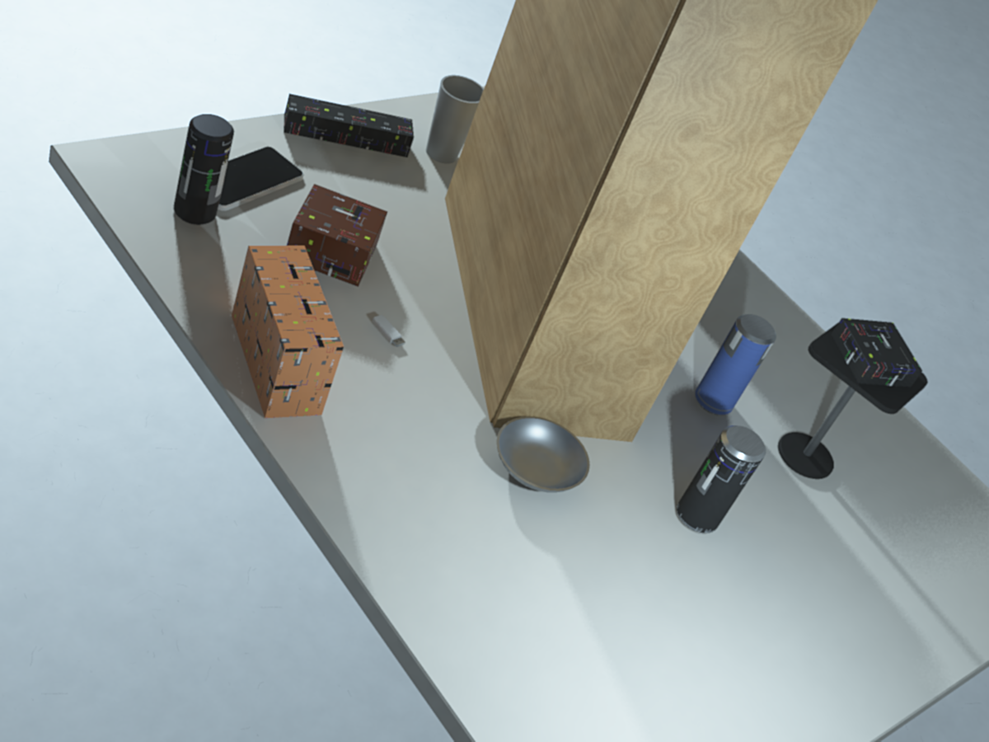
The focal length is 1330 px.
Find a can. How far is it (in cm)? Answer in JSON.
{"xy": [720, 479], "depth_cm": 146.8}
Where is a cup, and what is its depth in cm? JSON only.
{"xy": [452, 117], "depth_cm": 184.7}
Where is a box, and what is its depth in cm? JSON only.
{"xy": [286, 331], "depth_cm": 139.6}
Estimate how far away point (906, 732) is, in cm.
254.1
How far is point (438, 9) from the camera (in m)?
4.009
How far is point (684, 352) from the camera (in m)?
1.765
